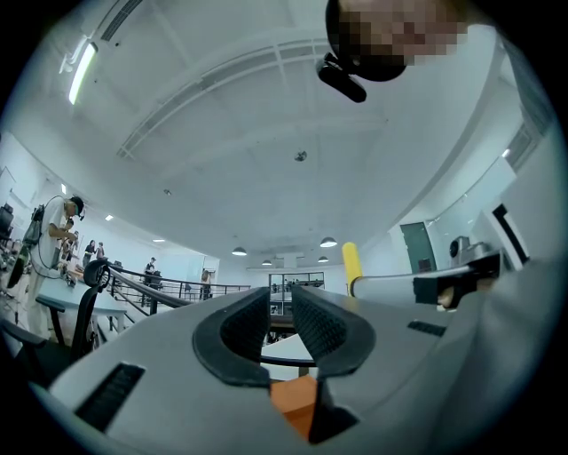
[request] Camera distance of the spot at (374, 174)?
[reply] 2.67 m.
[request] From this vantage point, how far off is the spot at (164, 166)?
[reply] 2.28 m.
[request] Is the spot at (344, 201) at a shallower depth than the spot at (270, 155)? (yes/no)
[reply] No.
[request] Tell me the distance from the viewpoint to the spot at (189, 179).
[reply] 2.73 m.
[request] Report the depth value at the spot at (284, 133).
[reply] 1.98 m.
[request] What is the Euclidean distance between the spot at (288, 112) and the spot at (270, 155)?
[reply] 0.89 m.
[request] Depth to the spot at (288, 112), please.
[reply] 1.65 m.
